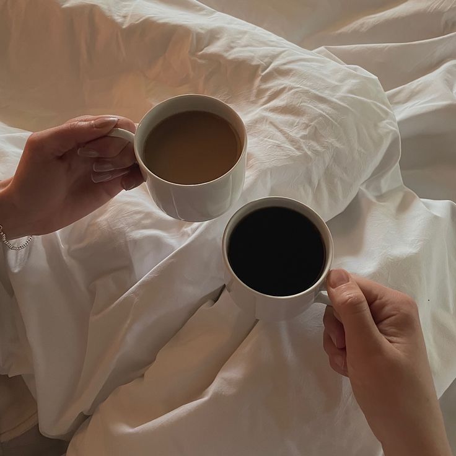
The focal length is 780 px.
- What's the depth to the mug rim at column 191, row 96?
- Around 0.608 m.
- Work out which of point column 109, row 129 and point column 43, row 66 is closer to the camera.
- Point column 109, row 129.
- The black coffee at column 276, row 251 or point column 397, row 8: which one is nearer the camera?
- The black coffee at column 276, row 251.
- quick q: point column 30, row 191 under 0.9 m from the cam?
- Yes.
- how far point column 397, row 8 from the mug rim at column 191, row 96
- Around 0.326 m.
